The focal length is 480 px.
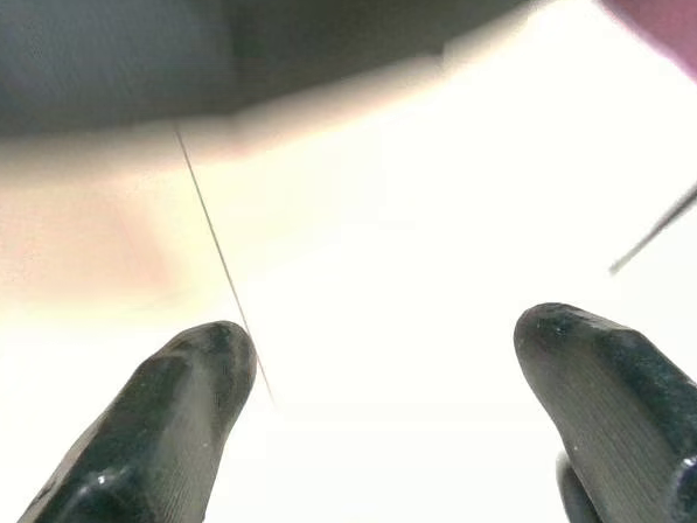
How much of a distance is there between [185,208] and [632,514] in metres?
0.817

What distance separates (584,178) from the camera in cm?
88.8

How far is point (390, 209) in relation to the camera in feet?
2.794

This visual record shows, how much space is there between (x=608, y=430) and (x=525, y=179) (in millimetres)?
878

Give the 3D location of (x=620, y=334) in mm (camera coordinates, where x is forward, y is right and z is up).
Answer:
(77, 44, -12)

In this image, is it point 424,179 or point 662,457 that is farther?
point 424,179

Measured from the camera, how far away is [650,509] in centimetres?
6.3

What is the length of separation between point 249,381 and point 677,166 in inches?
39.41

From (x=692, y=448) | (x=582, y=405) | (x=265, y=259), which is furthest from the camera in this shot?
(x=265, y=259)

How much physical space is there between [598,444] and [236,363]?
6.5 cm

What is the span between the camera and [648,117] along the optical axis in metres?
0.866

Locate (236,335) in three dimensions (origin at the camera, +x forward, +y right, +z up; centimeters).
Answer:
(9.7, -2.3, -1.5)

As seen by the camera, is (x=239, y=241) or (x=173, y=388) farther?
(x=239, y=241)

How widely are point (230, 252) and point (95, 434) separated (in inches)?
29.88

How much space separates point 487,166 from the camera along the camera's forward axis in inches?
34.99

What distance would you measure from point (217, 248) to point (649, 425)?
78.8 cm

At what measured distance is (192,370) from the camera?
0.247ft

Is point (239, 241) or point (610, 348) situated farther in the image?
point (239, 241)

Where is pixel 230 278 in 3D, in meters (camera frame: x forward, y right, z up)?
(0.787, -0.196, -0.028)

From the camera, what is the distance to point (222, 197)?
85.1cm

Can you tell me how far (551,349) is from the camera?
9.1 cm

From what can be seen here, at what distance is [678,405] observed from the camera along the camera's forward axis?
62 millimetres

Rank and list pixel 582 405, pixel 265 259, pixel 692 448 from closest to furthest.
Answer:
pixel 692 448
pixel 582 405
pixel 265 259
